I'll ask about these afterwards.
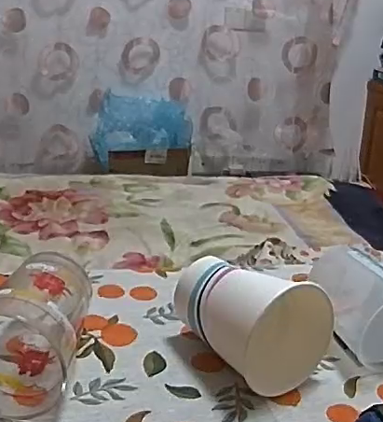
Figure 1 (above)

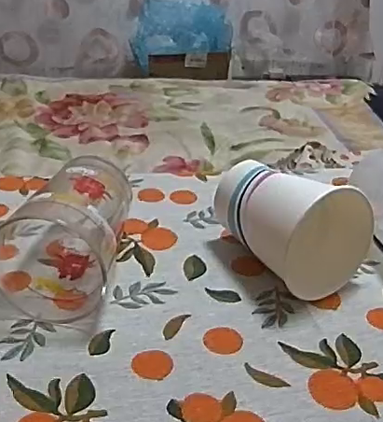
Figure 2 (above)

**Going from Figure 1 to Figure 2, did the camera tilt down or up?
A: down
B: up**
A

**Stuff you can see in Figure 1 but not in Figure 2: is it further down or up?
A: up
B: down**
A

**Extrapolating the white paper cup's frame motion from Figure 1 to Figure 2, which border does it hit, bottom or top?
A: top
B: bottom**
A

